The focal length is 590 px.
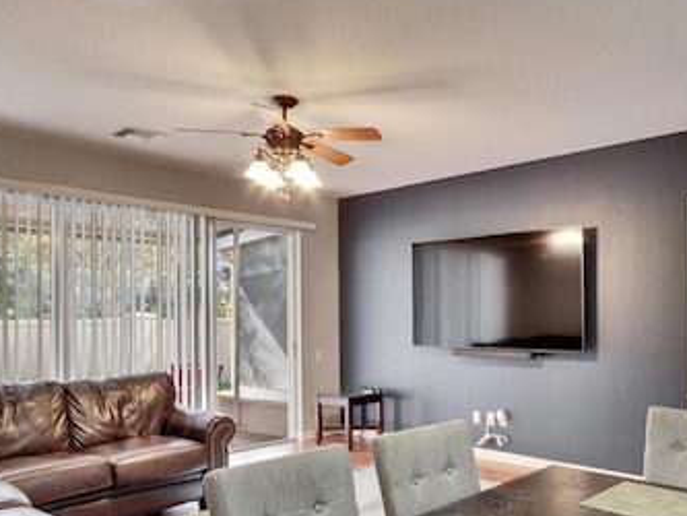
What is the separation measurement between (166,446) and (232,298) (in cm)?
240

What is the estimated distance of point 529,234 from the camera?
4.82 meters

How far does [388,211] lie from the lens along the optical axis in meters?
6.26

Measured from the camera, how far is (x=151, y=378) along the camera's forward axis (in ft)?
15.4

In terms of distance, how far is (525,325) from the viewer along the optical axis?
479 centimetres

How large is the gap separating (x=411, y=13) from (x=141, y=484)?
10.2ft

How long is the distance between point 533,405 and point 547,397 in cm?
16

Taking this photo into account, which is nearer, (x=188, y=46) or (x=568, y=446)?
(x=188, y=46)

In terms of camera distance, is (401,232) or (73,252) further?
(401,232)

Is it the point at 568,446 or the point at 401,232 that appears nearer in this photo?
the point at 568,446

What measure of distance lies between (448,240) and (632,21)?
3122 mm

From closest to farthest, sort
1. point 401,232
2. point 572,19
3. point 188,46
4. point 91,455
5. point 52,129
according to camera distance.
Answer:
point 572,19 → point 188,46 → point 91,455 → point 52,129 → point 401,232

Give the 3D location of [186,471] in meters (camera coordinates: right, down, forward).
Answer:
(-1.00, 1.42, 3.98)

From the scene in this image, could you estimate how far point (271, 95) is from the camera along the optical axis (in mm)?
3754

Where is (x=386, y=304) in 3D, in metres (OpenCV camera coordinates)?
(0.50, 0.50, 6.22)

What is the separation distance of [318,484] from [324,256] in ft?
16.5

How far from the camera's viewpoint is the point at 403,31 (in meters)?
2.85

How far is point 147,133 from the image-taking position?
4.65 metres

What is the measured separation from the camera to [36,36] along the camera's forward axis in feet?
10.5

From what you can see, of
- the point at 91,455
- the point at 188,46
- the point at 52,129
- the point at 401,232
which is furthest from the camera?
the point at 401,232

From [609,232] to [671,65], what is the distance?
167cm

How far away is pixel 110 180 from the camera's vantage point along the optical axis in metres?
5.26

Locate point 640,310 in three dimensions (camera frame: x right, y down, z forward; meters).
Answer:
(2.26, 0.39, 4.11)
